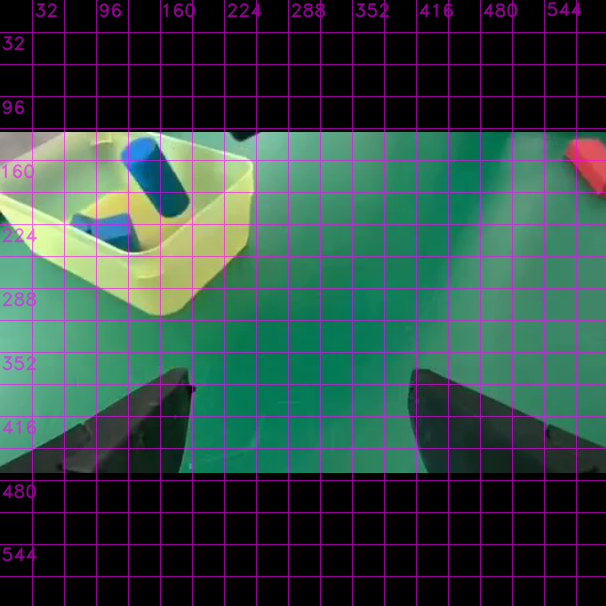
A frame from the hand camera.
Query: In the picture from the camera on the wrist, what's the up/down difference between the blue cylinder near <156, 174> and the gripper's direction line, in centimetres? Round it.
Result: Up: 4 centimetres.
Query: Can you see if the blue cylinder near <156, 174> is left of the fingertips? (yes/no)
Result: Yes.
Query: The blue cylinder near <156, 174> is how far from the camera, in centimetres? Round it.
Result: 33 centimetres.
